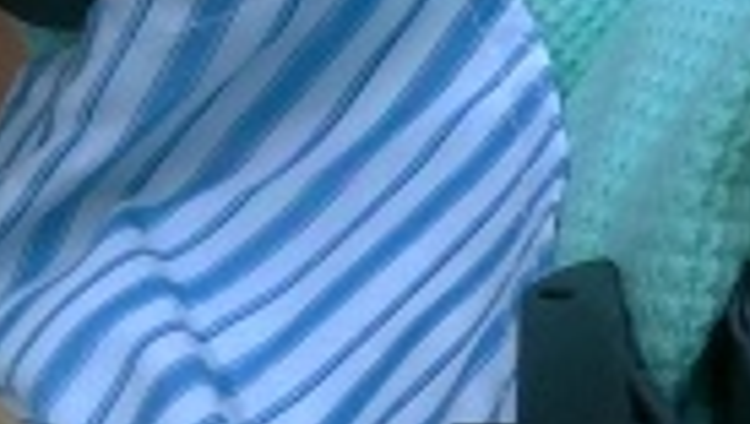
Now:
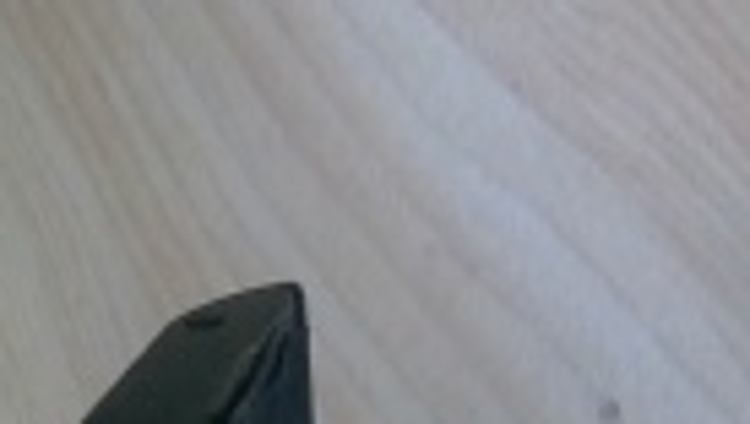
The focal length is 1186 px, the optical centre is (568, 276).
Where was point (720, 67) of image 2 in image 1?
out of view
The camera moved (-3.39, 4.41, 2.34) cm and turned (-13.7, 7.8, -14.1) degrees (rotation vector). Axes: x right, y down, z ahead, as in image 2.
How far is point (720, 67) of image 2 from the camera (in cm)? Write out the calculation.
In image 1: out of view, so can't triangulate
Estimated depth ~ 23.3 cm
